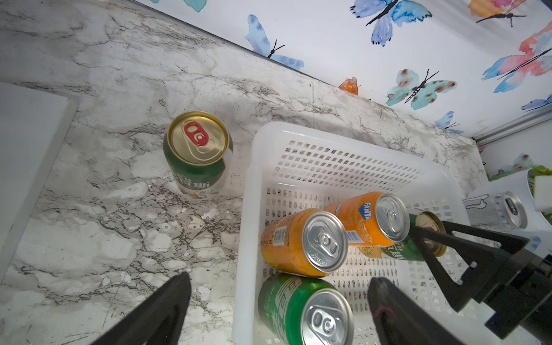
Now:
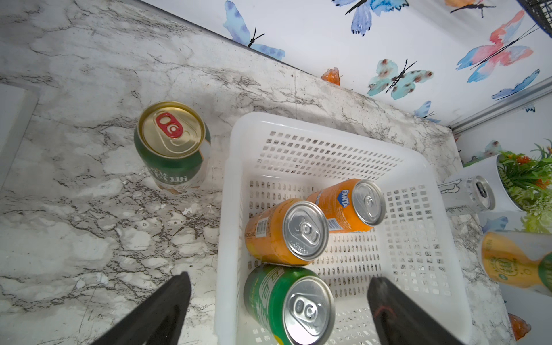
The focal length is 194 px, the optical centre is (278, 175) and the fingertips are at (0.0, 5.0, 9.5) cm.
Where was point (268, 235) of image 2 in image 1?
[287, 244]
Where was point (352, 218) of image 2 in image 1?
[375, 231]
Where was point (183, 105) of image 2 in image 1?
[209, 115]
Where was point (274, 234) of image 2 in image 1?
[293, 243]
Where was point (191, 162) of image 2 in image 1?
[214, 169]
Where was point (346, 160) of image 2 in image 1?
[364, 171]
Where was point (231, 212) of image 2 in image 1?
[251, 219]
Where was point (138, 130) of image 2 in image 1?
[168, 137]
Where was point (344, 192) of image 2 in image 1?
[367, 205]
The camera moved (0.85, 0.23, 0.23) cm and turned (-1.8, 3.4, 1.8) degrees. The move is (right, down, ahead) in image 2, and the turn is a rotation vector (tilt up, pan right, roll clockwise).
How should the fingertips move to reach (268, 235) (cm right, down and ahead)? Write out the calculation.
Match in image 1: (287, 244)
Lens distortion: small, but non-square pixels can throw off triangulation
Depth ≈ 19.3 cm
Right of the camera ≈ -1.0 cm
Down from the camera ≈ 5.6 cm
From the fingertips = (right, down, depth) - fingertips = (-1.0, 5.6, 19.3) - (0.0, 5.0, 9.5) = (-1.0, 0.6, 9.8) cm
If I closed now, would that point be between the fingertips? no
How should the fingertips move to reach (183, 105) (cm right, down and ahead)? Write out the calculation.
Match in image 1: (209, 115)
Lens distortion: small
Corrected for the turn = (209, 115) rotated by (1.8, -3.4, -1.8) degrees = (193, 109)
Shift in x = 193 - 183 = 10 px
Pixels from centre = 193 - 278 = -85 px
Depth = (focal length * move right - pixels from centre * move ahead) / shift = (194 * 0.85 - (-85) * 0.23) / 10 = (164.9 - (-19.55)) / 10 = 184.45 / 10 = 18.4 cm
Right of the camera ≈ -9.1 cm
Down from the camera ≈ -6.3 cm
From the fingertips = (right, down, depth) - fingertips = (-9.1, -6.3, 18.4) - (0.0, 5.0, 9.5) = (-9.1, -11.3, 8.9) cm
If I closed now, would that point be between the fingertips? no
